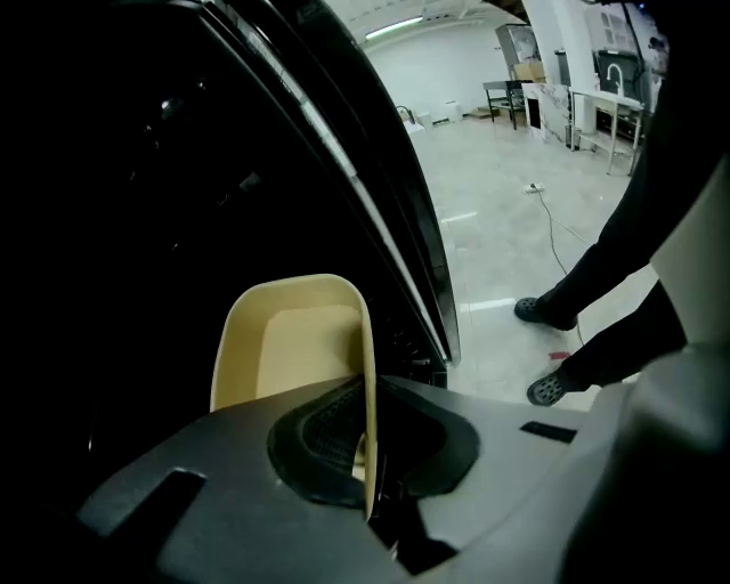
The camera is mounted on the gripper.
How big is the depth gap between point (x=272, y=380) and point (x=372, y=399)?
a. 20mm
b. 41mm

b.

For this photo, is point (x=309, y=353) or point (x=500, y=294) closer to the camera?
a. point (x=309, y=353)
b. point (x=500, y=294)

a.

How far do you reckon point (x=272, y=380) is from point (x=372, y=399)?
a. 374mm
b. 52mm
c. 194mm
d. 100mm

d.

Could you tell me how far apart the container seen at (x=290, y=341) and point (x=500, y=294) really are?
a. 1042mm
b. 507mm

a.

